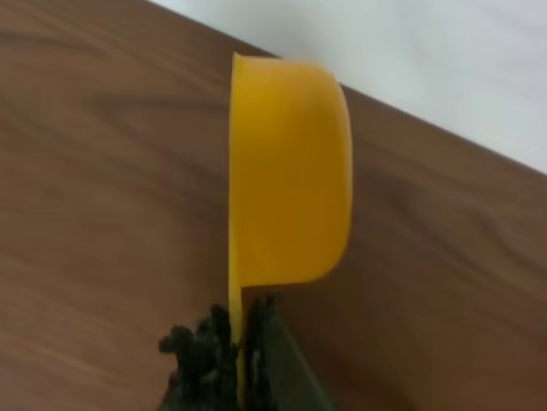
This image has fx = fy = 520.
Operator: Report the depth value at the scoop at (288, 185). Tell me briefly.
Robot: Somewhere near 10.2 centimeters.
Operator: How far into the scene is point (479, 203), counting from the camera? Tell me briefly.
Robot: Depth: 43.2 centimeters.
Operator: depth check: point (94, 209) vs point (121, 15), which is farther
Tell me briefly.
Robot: point (121, 15)
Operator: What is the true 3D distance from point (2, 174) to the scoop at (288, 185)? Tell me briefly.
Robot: Around 25.9 centimeters.
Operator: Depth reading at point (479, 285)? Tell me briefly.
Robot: 39.8 centimeters from the camera.
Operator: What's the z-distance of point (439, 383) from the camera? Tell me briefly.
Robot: Looks like 35.5 centimeters.
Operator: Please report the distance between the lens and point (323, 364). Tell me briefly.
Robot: 33.0 centimeters from the camera.
